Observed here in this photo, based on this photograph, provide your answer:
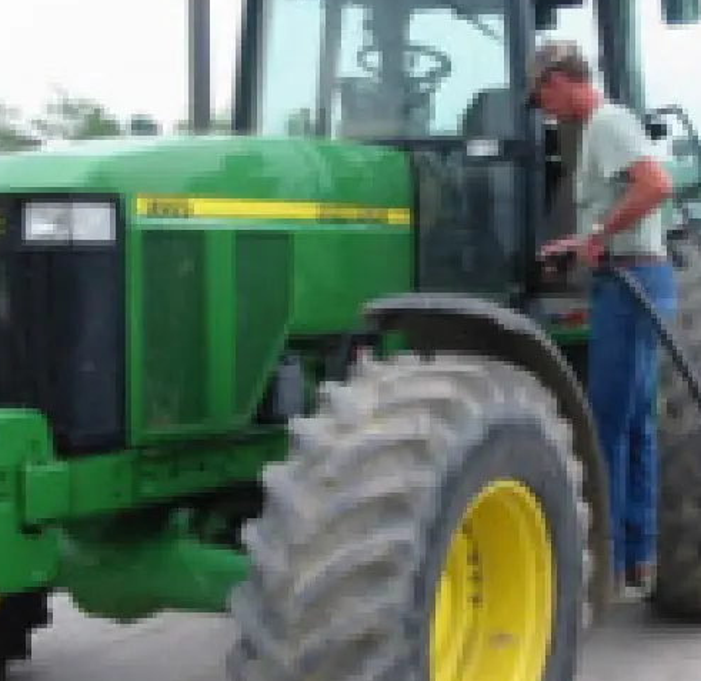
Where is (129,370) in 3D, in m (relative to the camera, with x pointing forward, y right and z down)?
(4.50, -0.65, 0.09)

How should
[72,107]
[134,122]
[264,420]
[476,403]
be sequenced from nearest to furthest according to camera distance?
[476,403] → [264,420] → [134,122] → [72,107]

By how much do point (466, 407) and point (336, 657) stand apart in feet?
2.66

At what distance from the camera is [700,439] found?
18.8 ft

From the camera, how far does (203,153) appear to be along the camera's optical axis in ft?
15.7

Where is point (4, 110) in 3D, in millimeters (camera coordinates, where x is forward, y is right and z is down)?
(68486, -15560, -10352)

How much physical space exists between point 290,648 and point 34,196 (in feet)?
5.43

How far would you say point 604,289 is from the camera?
5115mm

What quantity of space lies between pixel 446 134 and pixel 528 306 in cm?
69

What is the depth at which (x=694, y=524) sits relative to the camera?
18.9ft

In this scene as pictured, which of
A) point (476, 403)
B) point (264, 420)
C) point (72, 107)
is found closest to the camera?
point (476, 403)

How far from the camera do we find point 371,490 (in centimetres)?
377

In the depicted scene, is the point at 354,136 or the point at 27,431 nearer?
the point at 27,431

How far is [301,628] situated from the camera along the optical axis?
11.9 feet

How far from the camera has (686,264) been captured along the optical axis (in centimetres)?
618

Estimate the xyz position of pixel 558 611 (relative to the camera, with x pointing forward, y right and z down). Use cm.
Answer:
(447, 61, 79)

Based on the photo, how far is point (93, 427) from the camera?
448 cm

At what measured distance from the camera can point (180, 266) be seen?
4658 millimetres

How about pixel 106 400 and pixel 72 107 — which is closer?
pixel 106 400

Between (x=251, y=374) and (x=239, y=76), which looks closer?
(x=251, y=374)

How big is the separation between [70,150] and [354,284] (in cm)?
110

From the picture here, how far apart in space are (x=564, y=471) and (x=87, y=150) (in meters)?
1.73

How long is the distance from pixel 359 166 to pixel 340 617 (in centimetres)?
205
